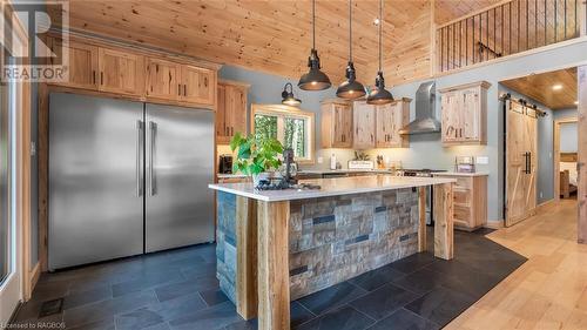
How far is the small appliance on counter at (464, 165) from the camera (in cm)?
494.3
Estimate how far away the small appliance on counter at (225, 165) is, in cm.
451.6
